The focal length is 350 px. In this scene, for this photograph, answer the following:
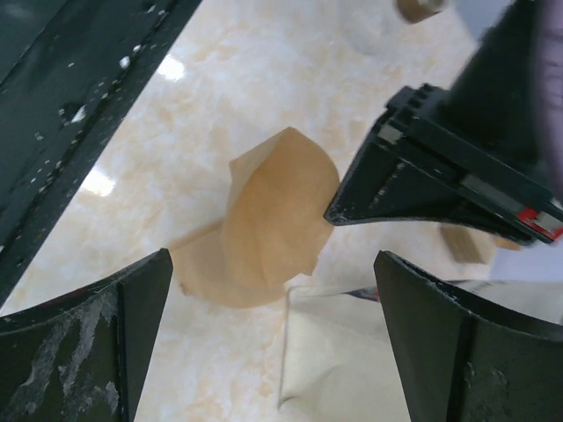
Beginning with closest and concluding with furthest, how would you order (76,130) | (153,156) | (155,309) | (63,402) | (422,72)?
(63,402) → (155,309) → (76,130) → (153,156) → (422,72)

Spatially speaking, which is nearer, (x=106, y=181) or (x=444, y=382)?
(x=444, y=382)

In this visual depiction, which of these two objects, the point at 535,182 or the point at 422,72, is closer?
the point at 535,182

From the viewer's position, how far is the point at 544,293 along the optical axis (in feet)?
0.924

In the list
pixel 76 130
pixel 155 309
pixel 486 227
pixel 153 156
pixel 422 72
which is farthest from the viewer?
pixel 422 72

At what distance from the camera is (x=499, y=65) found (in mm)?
145

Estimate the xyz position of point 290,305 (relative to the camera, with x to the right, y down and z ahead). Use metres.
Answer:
(0.011, 0.110, 0.412)

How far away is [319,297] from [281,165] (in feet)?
0.820

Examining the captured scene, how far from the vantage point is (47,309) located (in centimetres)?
8.5

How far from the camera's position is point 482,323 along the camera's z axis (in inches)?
3.01

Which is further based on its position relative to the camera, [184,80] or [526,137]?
[184,80]

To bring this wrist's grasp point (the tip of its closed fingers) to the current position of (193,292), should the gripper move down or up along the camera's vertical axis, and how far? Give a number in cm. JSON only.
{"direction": "down", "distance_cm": 5.8}

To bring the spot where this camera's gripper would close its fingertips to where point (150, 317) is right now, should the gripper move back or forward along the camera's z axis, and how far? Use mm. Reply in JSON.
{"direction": "back", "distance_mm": 23}

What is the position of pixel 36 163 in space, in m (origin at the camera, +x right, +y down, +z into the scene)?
(-0.195, -0.040, 0.271)

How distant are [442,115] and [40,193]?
0.965 ft

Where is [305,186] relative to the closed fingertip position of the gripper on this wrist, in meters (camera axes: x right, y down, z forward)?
(0.019, -0.037, 0.070)

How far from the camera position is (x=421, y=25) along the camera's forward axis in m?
0.543

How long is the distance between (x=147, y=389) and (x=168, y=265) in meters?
0.244

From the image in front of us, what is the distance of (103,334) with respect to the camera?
0.092 meters

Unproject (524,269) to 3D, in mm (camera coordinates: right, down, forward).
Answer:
(471, 108, 660)

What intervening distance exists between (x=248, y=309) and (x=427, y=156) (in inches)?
10.87

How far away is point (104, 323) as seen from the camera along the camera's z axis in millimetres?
93

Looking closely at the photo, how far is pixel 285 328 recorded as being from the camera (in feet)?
1.360

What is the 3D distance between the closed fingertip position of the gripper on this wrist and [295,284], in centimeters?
28.1

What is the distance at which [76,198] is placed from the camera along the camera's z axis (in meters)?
0.290

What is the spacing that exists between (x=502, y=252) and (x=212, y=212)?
638 millimetres

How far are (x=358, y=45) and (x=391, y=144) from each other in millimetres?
351
